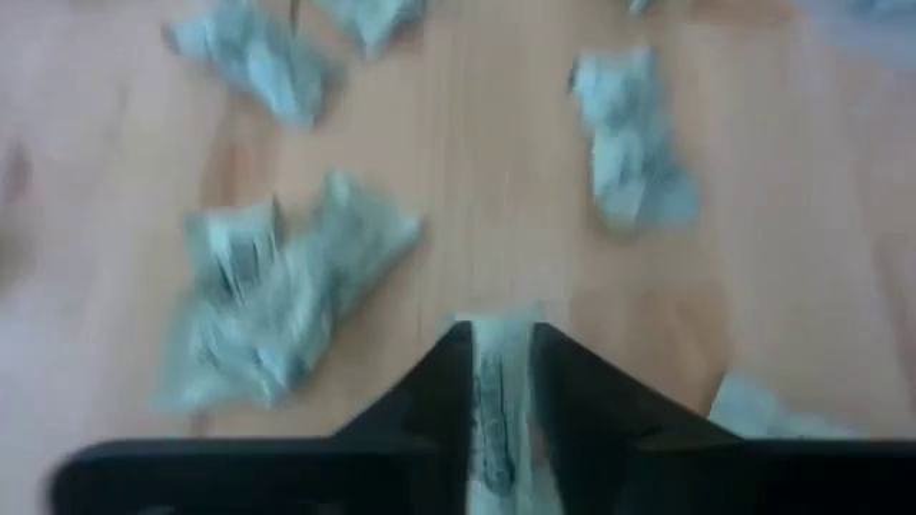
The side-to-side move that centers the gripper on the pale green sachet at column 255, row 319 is 6.3 centimetres to the left.
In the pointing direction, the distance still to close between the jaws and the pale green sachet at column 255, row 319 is 0.8 centimetres.
